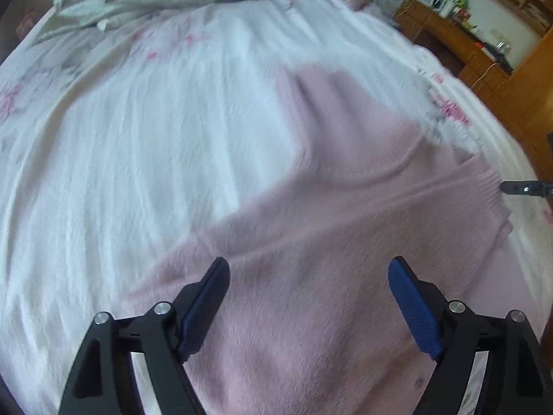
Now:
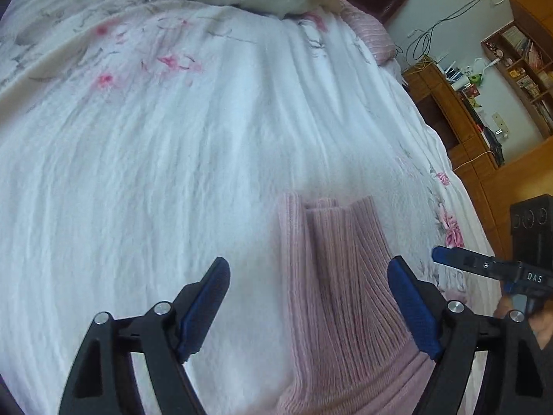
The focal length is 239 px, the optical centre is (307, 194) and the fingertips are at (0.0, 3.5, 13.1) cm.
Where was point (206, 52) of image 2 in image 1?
[210, 28]
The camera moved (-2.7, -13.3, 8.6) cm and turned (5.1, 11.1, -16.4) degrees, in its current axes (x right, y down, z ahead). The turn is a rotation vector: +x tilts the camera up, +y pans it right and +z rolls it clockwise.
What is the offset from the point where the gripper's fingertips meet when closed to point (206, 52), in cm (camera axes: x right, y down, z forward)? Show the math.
In image 1: (210, 28)
Lens distortion: too large to triangulate
Depth ~ 20.3 cm
Right of the camera ~ -10.7 cm
Down from the camera ~ -15.0 cm
From the fingertips = (right, down, depth) - fingertips = (-10.7, -15.0, 20.3) - (0.0, 3.5, 13.1) = (-10.7, -18.5, 7.2) cm
Would closing now pinch that exact spot? no
